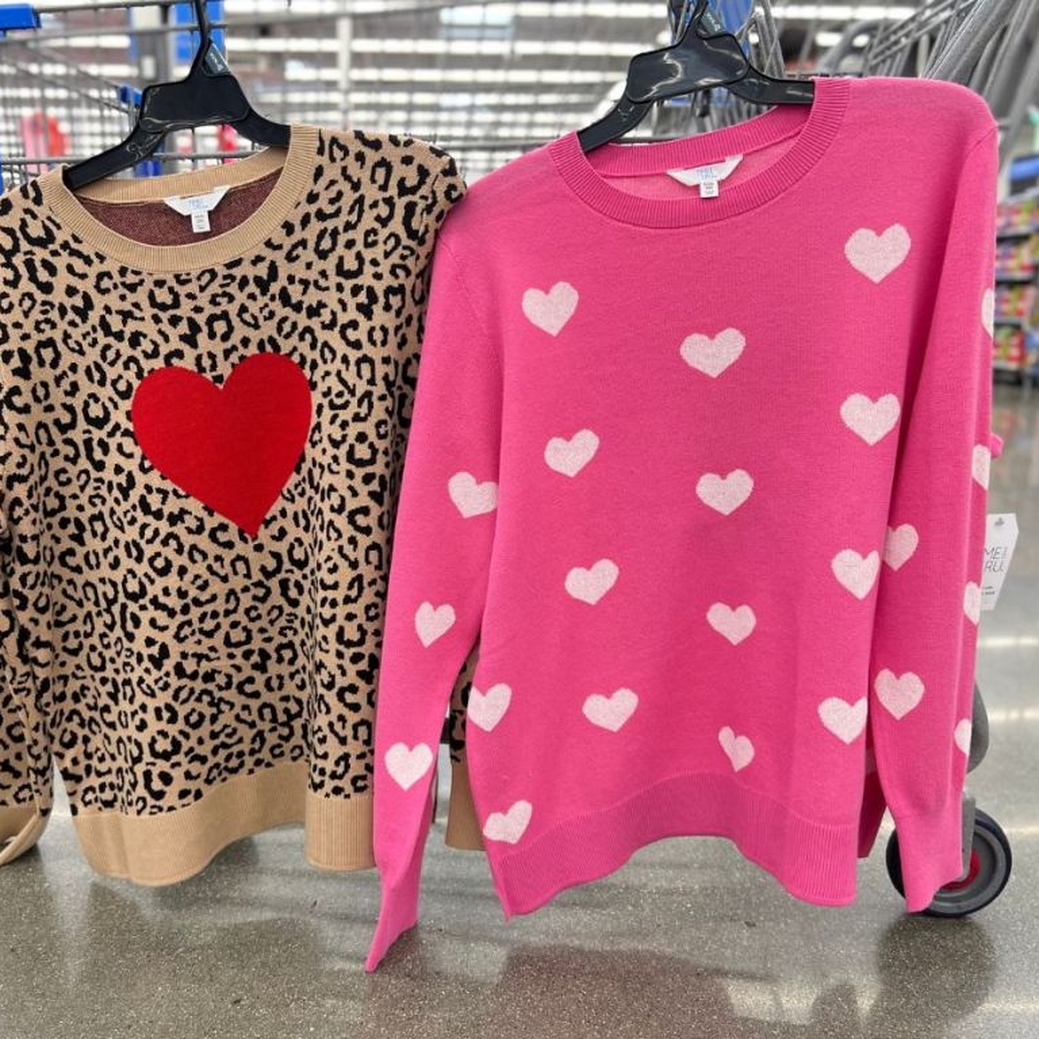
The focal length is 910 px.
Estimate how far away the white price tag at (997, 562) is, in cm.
104.0
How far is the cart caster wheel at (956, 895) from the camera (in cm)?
114.3
